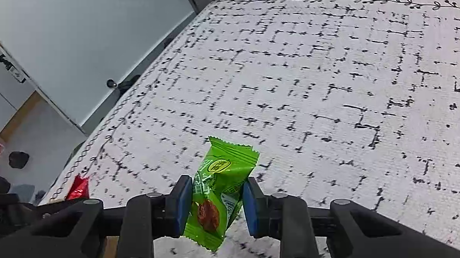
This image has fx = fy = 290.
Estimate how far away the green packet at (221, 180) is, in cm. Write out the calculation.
Physical size ≈ 5.6 cm
Edge pixels: (199, 244), (234, 144)
Size in pixels = √((234 - 199)² + (244 - 144)²) = 106 px
Distance from the camera = focal length × physical size / size in pixels = 290 × 5.6 / 106 = 15.3 cm
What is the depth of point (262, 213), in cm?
9.6
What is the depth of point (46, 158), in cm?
145.4
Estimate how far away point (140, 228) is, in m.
0.07
